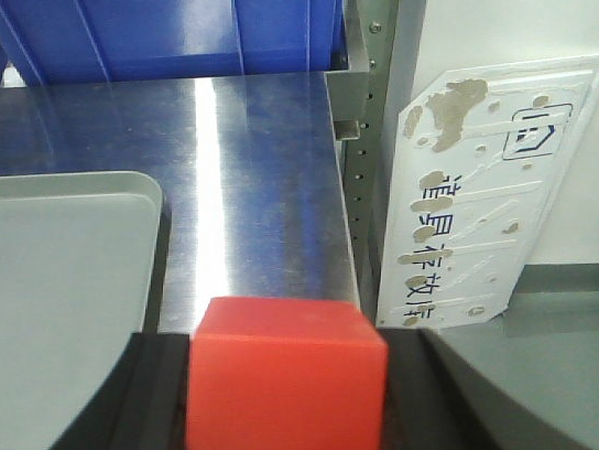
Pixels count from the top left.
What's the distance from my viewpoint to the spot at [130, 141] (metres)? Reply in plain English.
I'd estimate 0.470 meters.
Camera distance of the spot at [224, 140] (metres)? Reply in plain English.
The spot at [224, 140] sits about 0.465 meters away.
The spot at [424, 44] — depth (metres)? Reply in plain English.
Its depth is about 0.760 meters.
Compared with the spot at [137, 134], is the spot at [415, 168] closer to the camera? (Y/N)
N.
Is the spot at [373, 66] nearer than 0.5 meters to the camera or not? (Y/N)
N.
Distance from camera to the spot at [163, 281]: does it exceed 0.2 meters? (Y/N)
Y.
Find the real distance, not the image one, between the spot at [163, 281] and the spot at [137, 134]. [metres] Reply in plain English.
Looks like 0.166 meters.
